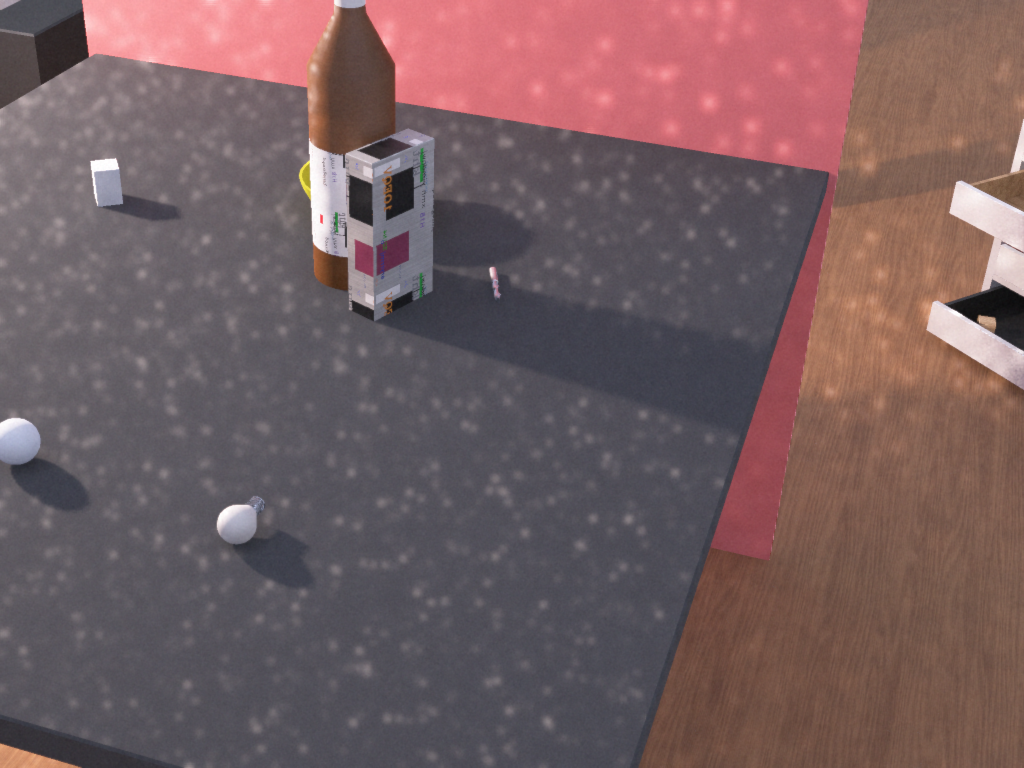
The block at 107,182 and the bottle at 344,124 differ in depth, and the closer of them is the bottle.
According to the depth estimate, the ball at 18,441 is 1.2 m from the camera.
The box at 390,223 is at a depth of 1.4 m.
